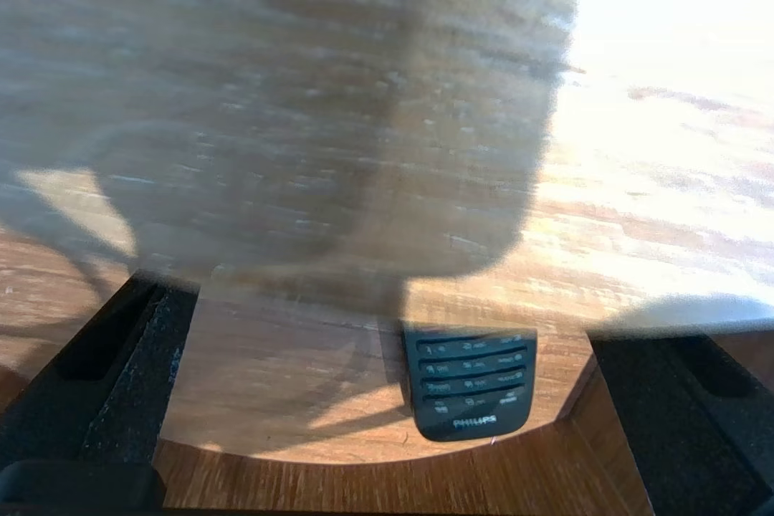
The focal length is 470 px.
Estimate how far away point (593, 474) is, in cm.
18.3
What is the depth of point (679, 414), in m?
0.08
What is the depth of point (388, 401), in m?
0.20
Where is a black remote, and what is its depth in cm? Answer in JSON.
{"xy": [471, 364], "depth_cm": 16.9}
